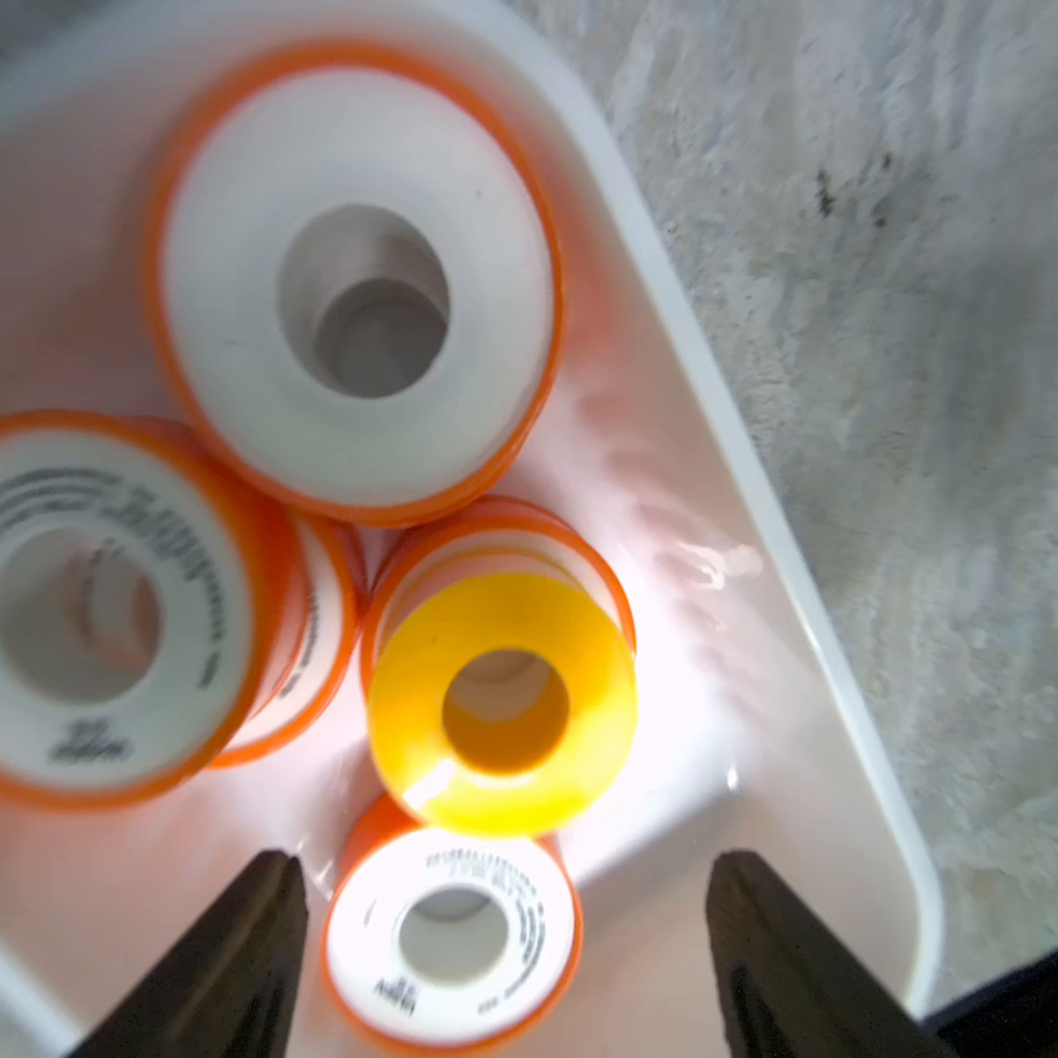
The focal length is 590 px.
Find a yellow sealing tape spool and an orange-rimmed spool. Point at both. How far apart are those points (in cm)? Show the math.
Yellow sealing tape spool: at (491, 777), depth ≈ 13.0 cm
Orange-rimmed spool: at (55, 729), depth ≈ 11.0 cm
Gap in the image plane ≈ 8.2 cm
Depth gap = 13.0 − 11.0 = 2.0 cm
Total distance = √(gap in the image plane² + depth gap²) = √(8.2² + 2.0²) = 8.4 cm
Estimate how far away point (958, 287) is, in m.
0.17
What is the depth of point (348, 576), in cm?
13.4
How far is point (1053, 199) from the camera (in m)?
0.17
